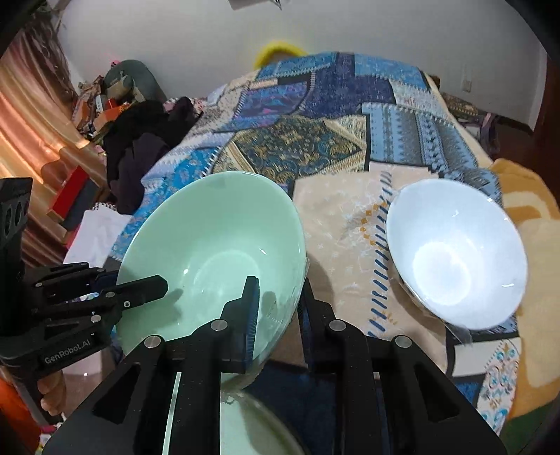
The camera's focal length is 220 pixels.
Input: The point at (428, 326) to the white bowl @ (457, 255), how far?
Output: about 80 millimeters
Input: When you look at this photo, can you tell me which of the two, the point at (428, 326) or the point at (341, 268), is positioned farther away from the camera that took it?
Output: the point at (341, 268)
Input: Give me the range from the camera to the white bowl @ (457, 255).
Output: about 158 millimeters
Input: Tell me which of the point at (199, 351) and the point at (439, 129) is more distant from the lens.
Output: the point at (439, 129)
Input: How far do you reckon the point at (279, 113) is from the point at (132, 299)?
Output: about 413 millimeters
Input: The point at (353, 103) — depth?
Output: about 349 millimeters
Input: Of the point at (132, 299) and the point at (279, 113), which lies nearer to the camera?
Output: the point at (132, 299)
